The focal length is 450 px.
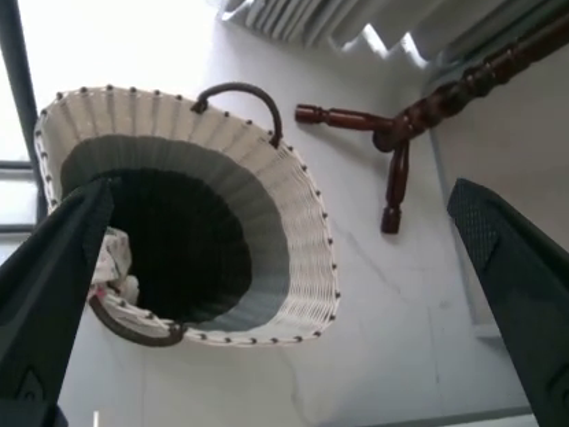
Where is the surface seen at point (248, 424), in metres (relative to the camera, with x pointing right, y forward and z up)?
(-0.084, 1.039, -0.493)

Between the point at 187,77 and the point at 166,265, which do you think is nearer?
the point at 166,265

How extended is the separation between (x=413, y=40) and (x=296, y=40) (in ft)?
1.356

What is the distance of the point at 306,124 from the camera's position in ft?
4.167

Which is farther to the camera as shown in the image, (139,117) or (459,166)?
(459,166)

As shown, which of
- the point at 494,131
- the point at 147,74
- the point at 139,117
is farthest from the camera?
the point at 494,131

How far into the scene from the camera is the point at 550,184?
1.195m

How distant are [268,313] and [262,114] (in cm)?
59.7

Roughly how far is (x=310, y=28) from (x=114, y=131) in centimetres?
76.6

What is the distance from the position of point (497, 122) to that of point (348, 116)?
440 millimetres

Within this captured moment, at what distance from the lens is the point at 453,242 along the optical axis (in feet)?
4.645

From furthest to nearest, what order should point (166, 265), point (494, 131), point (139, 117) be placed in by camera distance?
point (494, 131) > point (166, 265) > point (139, 117)

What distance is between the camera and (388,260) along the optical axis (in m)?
1.304

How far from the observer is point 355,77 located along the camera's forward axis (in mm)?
1381

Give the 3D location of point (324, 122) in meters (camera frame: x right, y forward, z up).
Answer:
(0.108, 1.237, 0.251)

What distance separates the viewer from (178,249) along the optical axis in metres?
0.948

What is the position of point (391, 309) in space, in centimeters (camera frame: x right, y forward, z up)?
(29.6, 127.6, -26.8)

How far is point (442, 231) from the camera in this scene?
4.630 ft

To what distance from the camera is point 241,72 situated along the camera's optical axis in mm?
1209

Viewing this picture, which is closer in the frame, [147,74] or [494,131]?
[147,74]

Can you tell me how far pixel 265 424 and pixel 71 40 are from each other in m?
1.042

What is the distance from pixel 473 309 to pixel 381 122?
0.639 meters

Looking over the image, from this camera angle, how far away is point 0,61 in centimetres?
95.5
